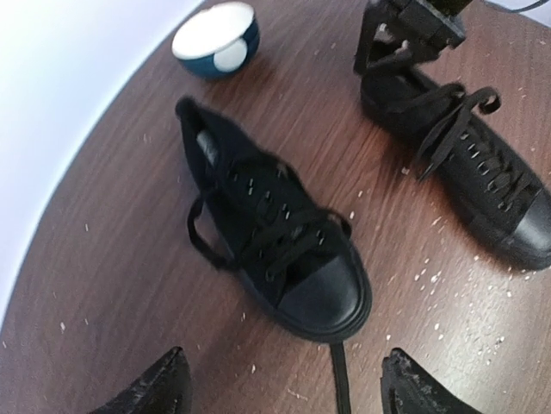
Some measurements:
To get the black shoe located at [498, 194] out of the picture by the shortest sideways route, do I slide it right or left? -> right
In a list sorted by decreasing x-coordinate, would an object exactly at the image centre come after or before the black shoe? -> after
